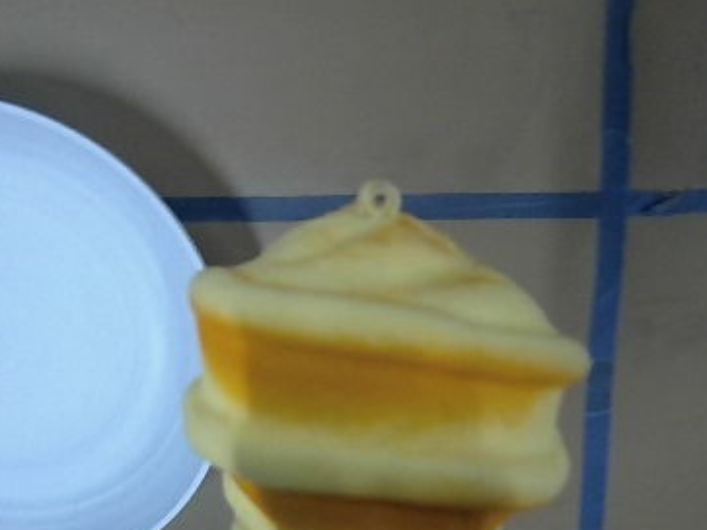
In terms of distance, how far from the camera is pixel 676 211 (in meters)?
0.335

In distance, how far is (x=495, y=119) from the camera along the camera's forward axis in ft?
1.074

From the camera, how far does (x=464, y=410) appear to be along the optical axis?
0.129 meters

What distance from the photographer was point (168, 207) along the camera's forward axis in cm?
34.2

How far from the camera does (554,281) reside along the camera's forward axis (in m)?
0.345

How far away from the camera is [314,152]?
333 millimetres

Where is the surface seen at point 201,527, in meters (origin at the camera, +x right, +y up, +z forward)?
(-0.065, -0.112, 0.385)

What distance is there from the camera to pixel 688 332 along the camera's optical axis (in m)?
0.349

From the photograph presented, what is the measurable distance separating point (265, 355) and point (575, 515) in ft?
0.932

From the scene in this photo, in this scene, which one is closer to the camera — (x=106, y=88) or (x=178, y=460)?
(x=106, y=88)

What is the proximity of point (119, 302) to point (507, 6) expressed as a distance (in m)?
0.182

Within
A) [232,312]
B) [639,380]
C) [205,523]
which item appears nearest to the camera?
[232,312]

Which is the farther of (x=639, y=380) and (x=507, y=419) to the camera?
(x=639, y=380)

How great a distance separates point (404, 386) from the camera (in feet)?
0.416

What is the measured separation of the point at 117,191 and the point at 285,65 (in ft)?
0.251

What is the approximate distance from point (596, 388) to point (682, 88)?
11.7 centimetres

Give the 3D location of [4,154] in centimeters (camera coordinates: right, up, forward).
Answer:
(-12.9, 4.1, 33.0)

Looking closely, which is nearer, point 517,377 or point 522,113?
point 517,377

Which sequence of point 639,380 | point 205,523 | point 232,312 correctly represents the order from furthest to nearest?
point 205,523 → point 639,380 → point 232,312

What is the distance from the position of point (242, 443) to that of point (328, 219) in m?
0.037

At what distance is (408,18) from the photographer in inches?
12.51

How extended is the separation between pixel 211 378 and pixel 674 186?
0.247m

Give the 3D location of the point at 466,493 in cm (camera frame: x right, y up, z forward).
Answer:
(1.6, -3.2, 12.9)
